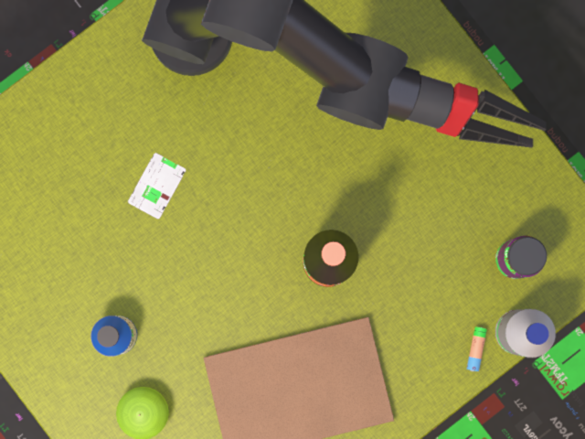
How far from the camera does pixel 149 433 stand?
207.2 cm

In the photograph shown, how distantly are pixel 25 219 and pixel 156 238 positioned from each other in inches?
7.92

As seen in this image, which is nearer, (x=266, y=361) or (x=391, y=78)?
(x=391, y=78)

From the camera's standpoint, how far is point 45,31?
285.1 cm

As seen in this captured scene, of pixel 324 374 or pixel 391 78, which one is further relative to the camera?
pixel 324 374

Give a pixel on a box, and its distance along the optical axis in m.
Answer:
(301,385), 2.115 m

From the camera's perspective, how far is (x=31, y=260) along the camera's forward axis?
7.046 feet

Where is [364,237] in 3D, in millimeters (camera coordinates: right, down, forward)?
(108, 27, 2149)

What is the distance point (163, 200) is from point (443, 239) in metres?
0.428

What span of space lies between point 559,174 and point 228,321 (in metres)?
0.549

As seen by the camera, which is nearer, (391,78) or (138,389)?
(391,78)

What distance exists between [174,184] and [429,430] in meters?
0.532

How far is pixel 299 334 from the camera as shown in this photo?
83.47 inches

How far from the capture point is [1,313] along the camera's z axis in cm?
214.2

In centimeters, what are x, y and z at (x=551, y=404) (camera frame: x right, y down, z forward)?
(51.0, 36.4, 280.1)

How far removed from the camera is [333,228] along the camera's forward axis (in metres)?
2.150

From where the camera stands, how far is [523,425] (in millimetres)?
2798

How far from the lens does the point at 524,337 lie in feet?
6.514
